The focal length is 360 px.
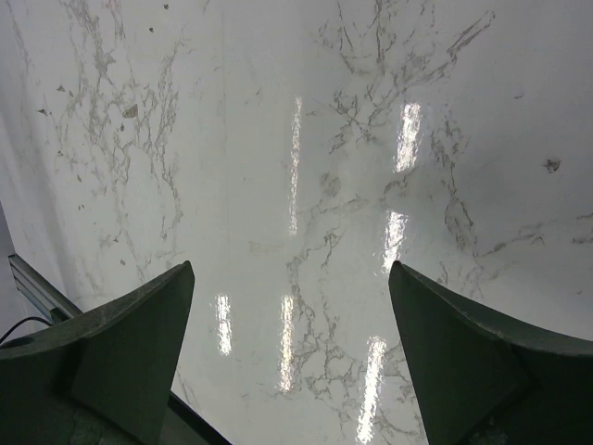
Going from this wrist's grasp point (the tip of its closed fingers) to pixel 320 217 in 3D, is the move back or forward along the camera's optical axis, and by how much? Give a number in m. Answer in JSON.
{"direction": "forward", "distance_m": 0.054}

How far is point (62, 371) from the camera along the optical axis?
6.7 centimetres

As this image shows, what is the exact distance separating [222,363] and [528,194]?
0.270 metres

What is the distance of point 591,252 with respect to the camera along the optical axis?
0.427 feet

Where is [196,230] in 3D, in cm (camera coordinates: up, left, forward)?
(-0.5, 7.6, 28.1)

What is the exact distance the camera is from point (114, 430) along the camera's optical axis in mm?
85

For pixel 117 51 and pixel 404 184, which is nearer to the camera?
pixel 404 184

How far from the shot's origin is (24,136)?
462mm

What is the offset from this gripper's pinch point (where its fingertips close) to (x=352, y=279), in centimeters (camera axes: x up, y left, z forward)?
(-1.0, -3.4, 5.2)

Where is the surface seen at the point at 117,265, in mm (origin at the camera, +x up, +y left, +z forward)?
(-46, 195, 396)

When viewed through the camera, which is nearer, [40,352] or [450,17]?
[40,352]

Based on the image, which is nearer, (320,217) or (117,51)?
(320,217)

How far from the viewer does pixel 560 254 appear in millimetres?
136

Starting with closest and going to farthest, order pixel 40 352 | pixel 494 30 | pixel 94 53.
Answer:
1. pixel 40 352
2. pixel 494 30
3. pixel 94 53

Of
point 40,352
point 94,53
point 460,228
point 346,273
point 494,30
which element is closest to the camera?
point 40,352

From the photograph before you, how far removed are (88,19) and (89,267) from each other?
0.286m

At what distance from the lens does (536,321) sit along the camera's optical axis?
0.487 feet

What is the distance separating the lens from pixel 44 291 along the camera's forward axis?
610 mm

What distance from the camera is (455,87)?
0.467ft

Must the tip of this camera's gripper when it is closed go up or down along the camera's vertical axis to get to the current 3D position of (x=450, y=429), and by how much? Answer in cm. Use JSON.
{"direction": "down", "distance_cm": 3.3}

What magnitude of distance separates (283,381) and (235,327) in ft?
0.181

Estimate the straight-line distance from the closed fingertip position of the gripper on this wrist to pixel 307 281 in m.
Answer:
0.076

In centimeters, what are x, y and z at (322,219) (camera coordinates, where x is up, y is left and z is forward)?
(0.2, -1.6, 20.2)

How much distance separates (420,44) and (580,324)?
0.416 ft

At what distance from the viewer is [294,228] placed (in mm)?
217

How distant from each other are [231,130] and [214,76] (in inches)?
1.34
